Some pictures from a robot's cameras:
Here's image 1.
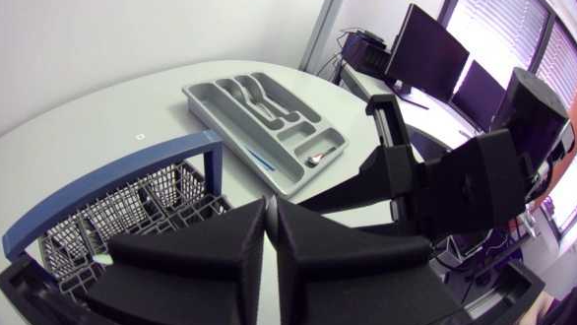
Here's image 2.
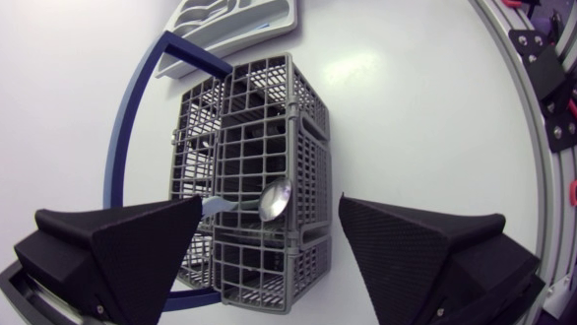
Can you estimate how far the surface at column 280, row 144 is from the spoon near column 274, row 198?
0.048m
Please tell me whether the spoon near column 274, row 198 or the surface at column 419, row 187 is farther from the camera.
the surface at column 419, row 187
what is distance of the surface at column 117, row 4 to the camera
0.466m
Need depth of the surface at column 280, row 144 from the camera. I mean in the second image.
0.176m
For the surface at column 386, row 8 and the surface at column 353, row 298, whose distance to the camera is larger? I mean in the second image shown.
the surface at column 386, row 8
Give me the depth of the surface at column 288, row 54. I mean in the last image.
0.179m
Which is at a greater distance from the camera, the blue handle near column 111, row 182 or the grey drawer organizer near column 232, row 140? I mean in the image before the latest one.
the grey drawer organizer
